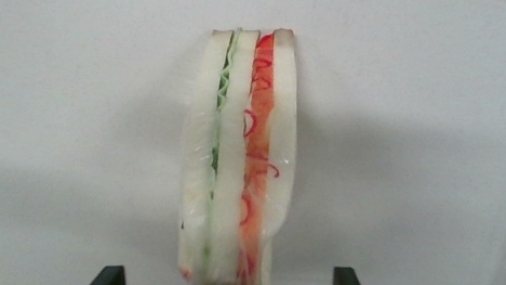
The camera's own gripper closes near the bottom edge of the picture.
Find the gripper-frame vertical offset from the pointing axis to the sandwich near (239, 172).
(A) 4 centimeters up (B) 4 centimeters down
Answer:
A
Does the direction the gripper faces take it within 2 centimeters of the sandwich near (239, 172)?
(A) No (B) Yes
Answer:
A
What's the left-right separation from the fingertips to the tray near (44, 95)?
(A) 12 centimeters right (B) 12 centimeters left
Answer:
B
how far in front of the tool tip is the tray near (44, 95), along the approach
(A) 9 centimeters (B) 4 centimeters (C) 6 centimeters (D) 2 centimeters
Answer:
A
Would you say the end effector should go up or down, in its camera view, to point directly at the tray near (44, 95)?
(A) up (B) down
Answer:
A
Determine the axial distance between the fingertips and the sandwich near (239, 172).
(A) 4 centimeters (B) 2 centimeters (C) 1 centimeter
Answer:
B
